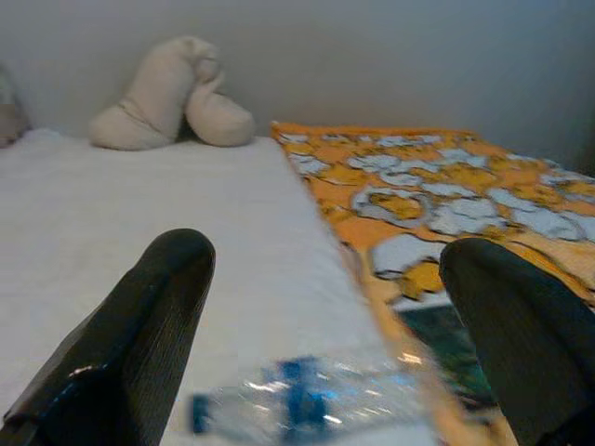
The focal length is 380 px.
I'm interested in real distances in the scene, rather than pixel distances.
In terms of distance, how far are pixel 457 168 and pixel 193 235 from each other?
955 millimetres

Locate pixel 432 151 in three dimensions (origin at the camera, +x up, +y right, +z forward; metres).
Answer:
(0.199, 0.375, 1.070)

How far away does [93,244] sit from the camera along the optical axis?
561 millimetres

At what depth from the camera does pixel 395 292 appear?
1.527ft

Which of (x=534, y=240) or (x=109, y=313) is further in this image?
(x=534, y=240)

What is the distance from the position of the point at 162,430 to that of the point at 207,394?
0.931ft

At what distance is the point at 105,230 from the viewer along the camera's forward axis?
602 millimetres

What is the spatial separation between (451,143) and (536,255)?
714 millimetres

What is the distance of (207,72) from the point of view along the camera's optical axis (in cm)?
102.2

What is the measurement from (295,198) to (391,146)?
18.73 inches

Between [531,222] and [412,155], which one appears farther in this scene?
[412,155]

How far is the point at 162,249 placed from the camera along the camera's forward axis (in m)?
0.089

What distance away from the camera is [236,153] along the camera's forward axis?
3.303ft

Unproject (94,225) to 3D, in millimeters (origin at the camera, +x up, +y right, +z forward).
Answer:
(-4, -333, 616)

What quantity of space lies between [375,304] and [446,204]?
362 millimetres

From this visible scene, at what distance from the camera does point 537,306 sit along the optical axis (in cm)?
6.9

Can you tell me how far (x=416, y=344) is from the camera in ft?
1.255

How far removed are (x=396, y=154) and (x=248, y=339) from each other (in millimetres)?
770

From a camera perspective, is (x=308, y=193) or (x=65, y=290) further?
(x=308, y=193)

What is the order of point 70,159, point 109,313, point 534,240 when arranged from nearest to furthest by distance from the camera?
point 109,313 → point 534,240 → point 70,159

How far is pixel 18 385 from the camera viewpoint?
0.334m

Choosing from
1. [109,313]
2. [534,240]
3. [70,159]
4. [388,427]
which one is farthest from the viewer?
[70,159]

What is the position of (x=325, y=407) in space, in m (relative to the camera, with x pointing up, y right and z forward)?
(-0.149, 0.021, 0.305)
